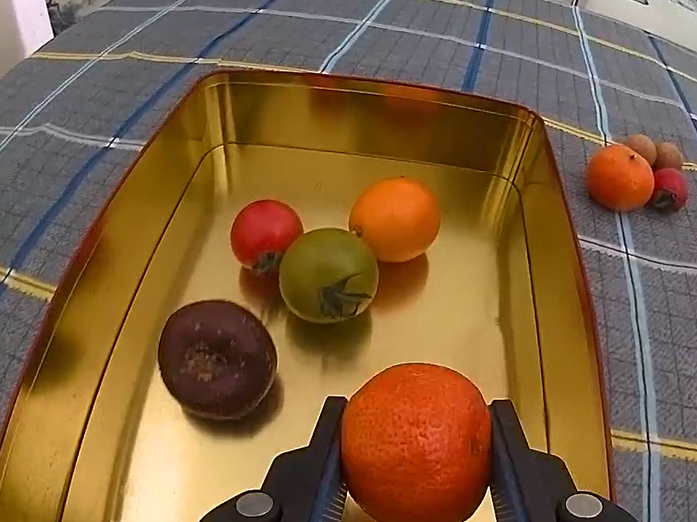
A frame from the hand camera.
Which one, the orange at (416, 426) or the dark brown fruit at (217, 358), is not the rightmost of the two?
The dark brown fruit.

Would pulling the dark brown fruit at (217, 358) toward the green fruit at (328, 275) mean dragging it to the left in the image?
No.

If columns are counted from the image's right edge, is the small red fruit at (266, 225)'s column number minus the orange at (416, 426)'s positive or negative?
Positive.

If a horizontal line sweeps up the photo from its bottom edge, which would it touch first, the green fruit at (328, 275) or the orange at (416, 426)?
The orange.

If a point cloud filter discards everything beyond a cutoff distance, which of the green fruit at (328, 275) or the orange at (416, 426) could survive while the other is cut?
The orange.

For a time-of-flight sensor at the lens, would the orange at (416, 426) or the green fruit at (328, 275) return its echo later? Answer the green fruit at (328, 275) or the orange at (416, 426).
The green fruit.

